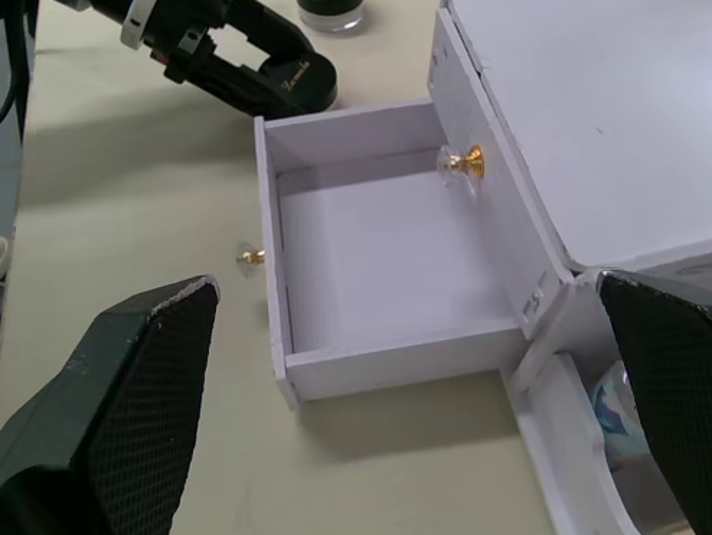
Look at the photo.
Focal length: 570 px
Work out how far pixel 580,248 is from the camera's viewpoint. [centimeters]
18.3 cm
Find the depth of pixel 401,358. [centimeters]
24.6 cm
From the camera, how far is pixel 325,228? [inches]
12.6 in
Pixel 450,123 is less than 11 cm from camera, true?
No
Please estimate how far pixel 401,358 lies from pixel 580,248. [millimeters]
94 mm
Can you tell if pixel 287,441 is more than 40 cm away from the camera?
No
